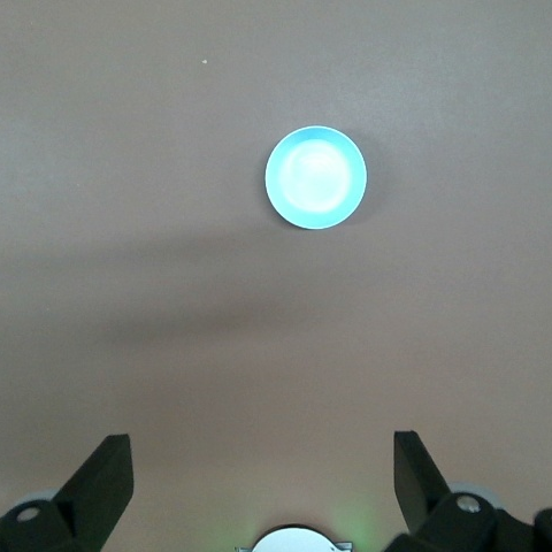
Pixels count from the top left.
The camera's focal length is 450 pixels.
Edge to edge, how wide is the blue bowl?
a: 8 inches
b: 5 inches
-> b
What distance is the blue bowl from the camera at?
a: 62 inches
b: 13 inches
c: 37 inches
d: 22 inches
-> d
